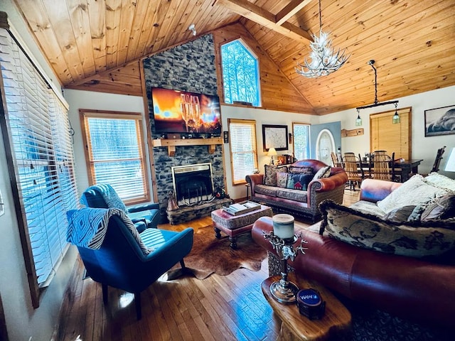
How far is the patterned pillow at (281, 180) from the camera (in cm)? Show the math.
Endpoints: (282, 172), (282, 187)
Physical size ≈ 35.6 cm
Size in pixels = 187 - 172 = 15 px
Focal length ≈ 190 px
Depth = focal length * physical size / size in pixels = 190 * 35.6 / 15 = 450.9 cm
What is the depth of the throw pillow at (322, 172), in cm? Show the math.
Endpoints: (312, 180), (331, 167)
Physical size ≈ 42.3 cm
Size in pixels = sqrt((331 - 312)^2 + (180 - 167)^2) = 23 px
Depth = focal length * physical size / size in pixels = 190 * 42.3 / 23 = 349.4 cm
